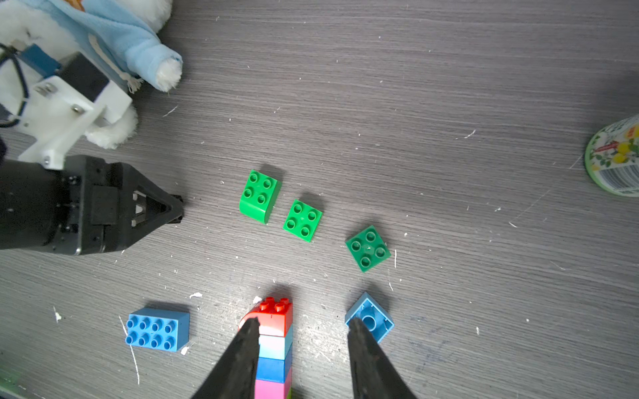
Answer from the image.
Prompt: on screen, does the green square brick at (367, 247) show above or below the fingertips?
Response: Above.

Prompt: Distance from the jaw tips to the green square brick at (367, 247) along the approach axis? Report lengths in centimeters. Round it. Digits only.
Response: 11

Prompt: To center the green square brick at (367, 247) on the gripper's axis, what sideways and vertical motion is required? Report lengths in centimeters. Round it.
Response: 5 right, 4 down

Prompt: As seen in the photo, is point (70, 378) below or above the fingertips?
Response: Below.

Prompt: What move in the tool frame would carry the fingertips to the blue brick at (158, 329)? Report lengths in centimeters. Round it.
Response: 16 left, 14 down, 10 forward

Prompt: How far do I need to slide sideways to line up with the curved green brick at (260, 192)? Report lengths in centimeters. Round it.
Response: 5 left

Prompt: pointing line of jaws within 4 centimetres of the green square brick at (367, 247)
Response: Nope.

